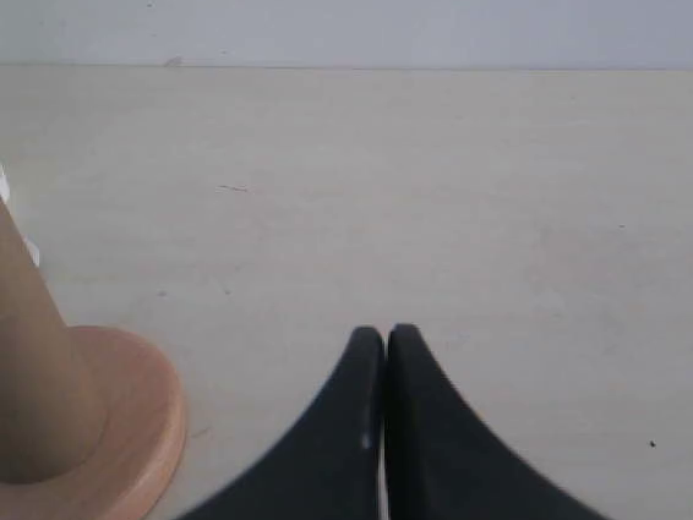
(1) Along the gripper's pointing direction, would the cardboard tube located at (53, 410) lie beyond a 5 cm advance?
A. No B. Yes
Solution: B. Yes
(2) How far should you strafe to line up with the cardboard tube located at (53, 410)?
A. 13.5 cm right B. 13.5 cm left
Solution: B. 13.5 cm left
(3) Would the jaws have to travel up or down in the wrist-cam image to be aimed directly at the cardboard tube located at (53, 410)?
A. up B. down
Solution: B. down
